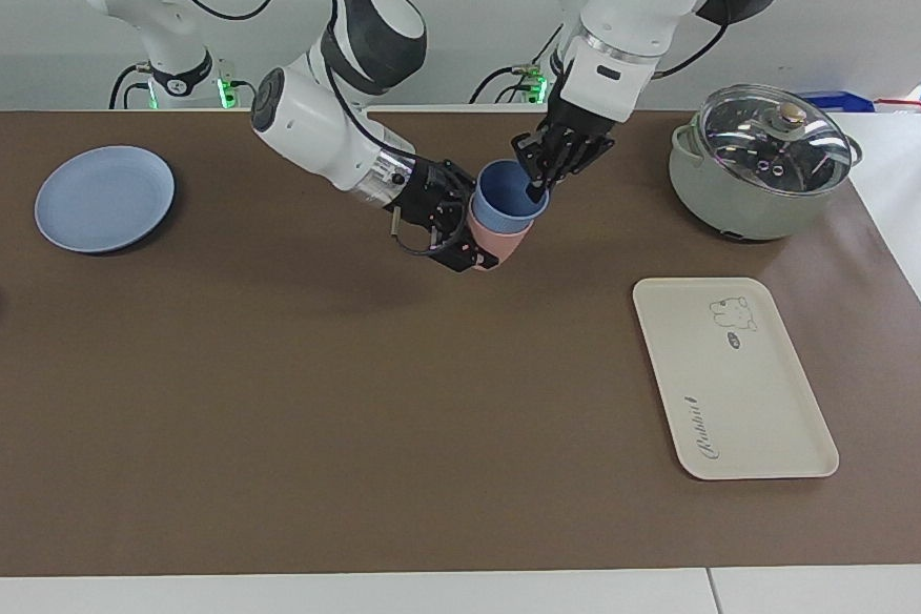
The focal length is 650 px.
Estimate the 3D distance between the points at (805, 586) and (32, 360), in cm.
106.0
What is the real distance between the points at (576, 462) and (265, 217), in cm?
61.2
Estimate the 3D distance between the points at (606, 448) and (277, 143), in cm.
59.9
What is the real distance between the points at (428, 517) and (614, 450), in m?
0.270
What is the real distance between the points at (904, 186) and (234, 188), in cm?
120.4
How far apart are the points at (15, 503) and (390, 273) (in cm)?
59.2
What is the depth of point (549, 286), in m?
1.021
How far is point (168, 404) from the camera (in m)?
0.899
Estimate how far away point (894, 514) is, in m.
0.836
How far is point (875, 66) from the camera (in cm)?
203.9
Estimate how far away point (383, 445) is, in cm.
87.4
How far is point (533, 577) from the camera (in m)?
0.780
